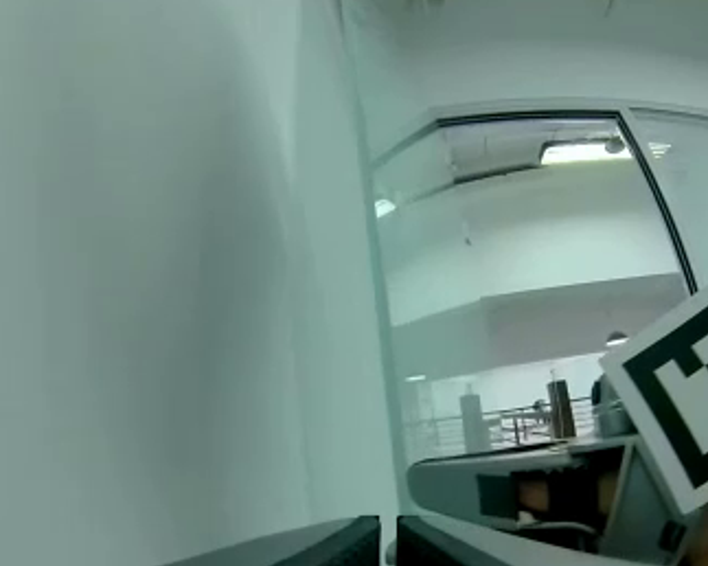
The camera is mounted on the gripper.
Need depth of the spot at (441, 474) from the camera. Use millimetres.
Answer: About 142 mm
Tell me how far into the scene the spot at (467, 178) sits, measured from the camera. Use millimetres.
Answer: About 3103 mm
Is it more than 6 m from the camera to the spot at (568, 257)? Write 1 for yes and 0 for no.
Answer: 0
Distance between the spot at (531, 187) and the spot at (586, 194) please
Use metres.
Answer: About 0.553 m
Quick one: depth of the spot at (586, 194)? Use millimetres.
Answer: About 2819 mm
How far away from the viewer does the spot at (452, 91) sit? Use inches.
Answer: About 53.5 in
